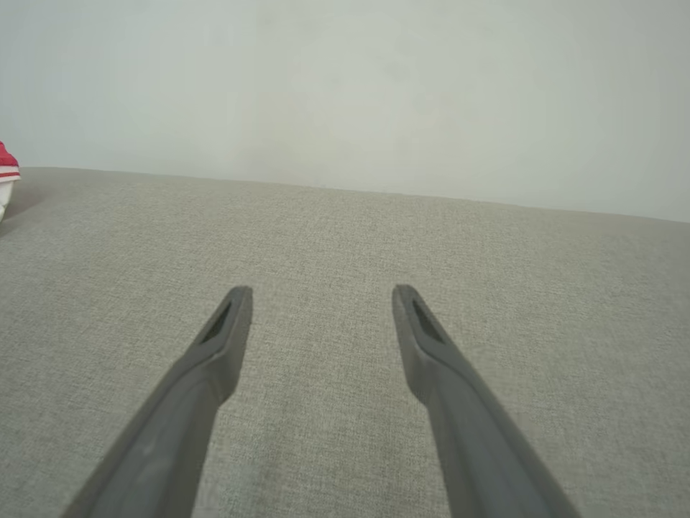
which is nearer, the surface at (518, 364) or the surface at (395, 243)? The surface at (518, 364).
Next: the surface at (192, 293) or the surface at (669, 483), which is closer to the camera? The surface at (669, 483).
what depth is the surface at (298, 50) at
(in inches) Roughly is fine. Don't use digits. Eighteen inches.
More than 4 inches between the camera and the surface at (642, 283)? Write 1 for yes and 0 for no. 1
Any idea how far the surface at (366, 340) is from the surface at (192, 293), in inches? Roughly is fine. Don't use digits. Five inches.
